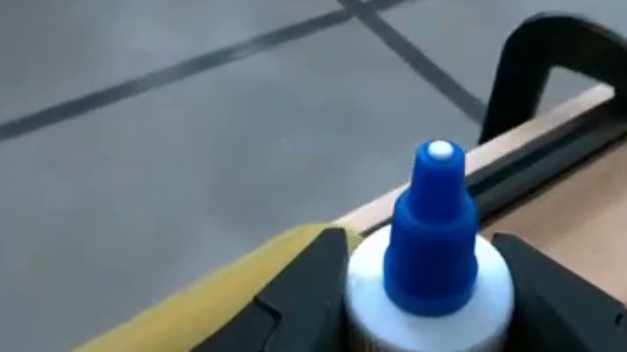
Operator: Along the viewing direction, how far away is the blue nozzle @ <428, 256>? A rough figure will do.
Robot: around 8 cm
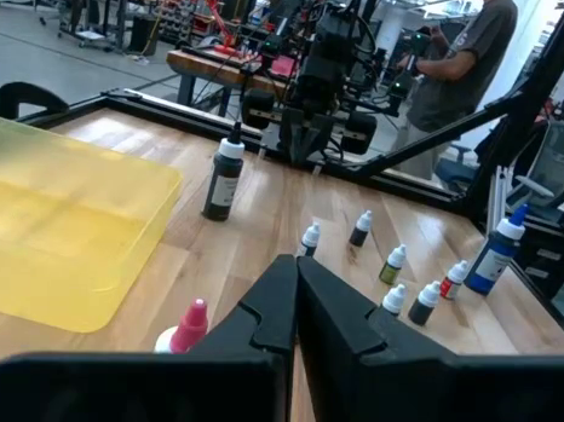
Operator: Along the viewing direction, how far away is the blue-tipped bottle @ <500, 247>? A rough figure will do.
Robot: around 47 cm
